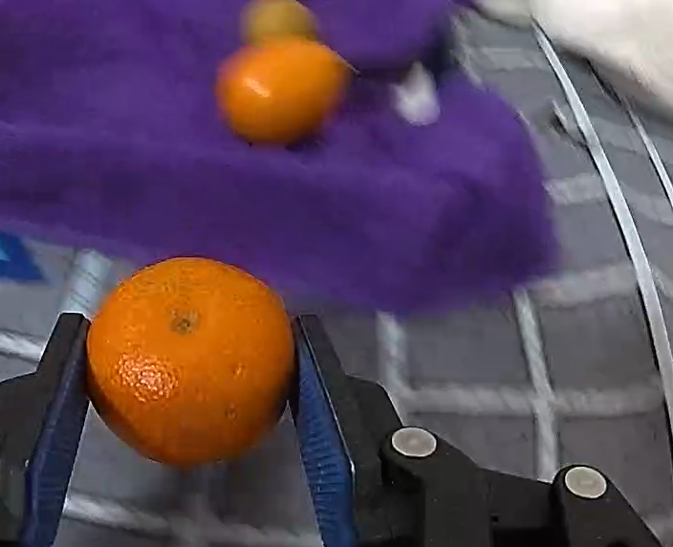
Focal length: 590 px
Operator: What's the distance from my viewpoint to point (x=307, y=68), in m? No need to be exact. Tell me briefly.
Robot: The distance between the lens and point (x=307, y=68) is 0.18 metres.
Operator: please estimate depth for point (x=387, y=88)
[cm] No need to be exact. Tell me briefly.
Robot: Seen from the camera, point (x=387, y=88) lies at a depth of 21 centimetres.
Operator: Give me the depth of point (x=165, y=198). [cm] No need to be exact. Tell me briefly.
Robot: The distance from the camera to point (x=165, y=198) is 15 centimetres.
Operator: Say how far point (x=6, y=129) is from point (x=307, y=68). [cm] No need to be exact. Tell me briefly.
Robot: Point (x=307, y=68) lies at a distance from point (x=6, y=129) of about 9 centimetres.
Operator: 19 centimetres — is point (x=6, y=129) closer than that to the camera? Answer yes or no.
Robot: yes
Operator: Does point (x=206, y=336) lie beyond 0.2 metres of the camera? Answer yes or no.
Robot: no
